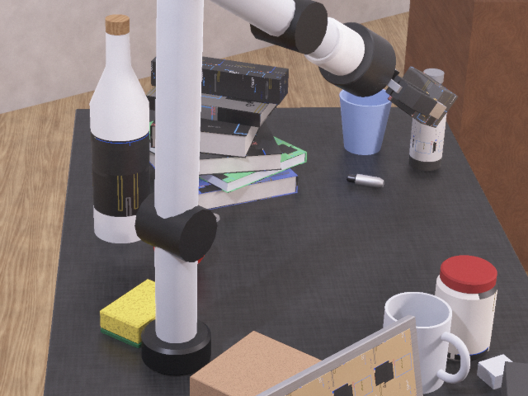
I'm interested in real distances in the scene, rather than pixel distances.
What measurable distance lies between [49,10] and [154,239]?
2.642 meters

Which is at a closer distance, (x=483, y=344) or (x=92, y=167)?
(x=483, y=344)

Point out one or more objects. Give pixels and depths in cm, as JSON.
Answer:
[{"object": "block", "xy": [492, 370], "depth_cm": 140.2}, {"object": "cup", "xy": [364, 121], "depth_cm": 189.3}]

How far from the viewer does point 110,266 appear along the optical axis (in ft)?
5.287

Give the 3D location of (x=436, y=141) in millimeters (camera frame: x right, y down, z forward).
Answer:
(258, -84, 1866)

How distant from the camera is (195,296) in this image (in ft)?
4.556

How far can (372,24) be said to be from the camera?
15.479ft

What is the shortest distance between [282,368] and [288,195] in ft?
1.881

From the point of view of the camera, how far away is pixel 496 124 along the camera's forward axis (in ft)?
9.617

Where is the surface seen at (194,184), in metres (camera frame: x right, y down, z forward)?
(-0.074, -0.014, 1.320)

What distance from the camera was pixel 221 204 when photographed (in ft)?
5.782

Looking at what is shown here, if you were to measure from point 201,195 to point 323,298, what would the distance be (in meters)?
0.275

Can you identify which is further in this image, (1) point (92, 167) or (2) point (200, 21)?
(1) point (92, 167)

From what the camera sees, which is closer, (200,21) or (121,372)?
(200,21)

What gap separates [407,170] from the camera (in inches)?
74.23

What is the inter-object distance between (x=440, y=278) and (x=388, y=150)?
21.47 inches

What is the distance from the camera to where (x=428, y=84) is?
5.382 ft

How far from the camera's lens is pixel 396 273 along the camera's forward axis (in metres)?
1.617
